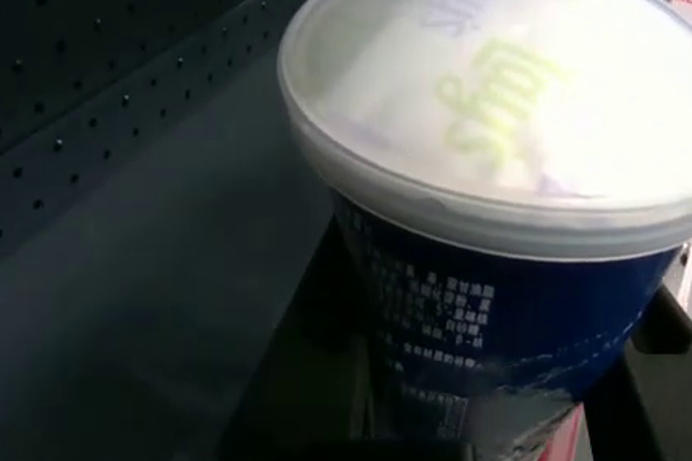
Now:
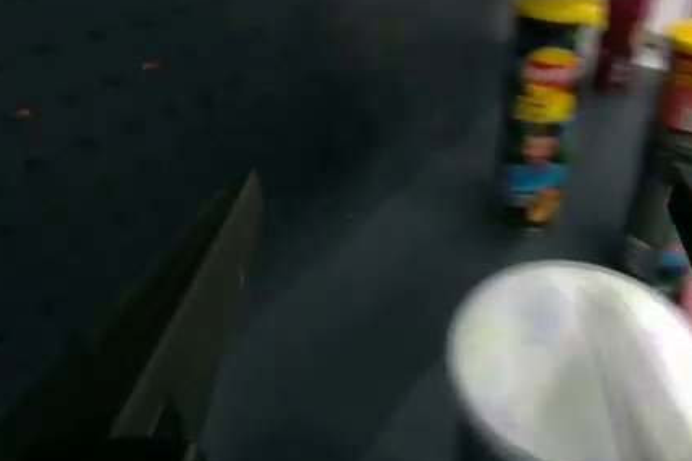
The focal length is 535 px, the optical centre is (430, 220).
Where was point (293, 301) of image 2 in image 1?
[152, 166]
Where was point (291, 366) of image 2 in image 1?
[154, 240]
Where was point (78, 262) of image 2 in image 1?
out of view
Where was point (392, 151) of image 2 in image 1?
out of view
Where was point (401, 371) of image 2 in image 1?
[297, 236]
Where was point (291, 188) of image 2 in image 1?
[130, 13]
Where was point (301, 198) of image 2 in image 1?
[147, 29]
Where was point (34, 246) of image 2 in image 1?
out of view
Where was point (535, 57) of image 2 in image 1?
out of view
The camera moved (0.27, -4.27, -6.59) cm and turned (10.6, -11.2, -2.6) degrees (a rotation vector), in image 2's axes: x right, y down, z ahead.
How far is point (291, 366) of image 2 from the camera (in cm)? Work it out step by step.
In image 1: (154, 240)
Lens distortion: small
Corrected for the turn = (154, 240) rotated by (-10.6, 11.2, 2.6) degrees = (269, 326)
Parallax in y = 326 - 366 = -40 px
Pixels from centre = 326 - 220 = 106 px
Depth = (focal length * move down - pixels from centre * move ahead) / parallax = (535 * (-4.27) - 106 * (-6.59)) / (-40) = (-2284.45 - (-698.54)) / (-40) = -1585.91 / (-40) = 39.6 cm
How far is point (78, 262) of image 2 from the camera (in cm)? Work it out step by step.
In image 1: out of view, so can't triangulate
Depth ≈ 29.6 cm
